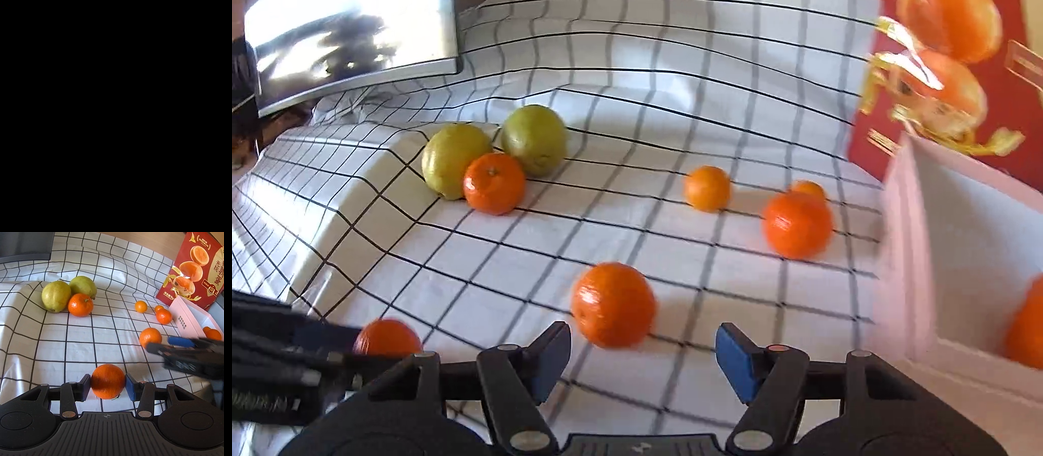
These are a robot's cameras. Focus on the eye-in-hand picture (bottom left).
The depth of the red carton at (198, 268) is 306 millimetres.
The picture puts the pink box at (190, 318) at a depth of 299 millimetres.
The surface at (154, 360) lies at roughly 238 millimetres from the camera.
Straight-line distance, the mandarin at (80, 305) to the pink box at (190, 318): 282 millimetres.
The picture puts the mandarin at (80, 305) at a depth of 224 millimetres.
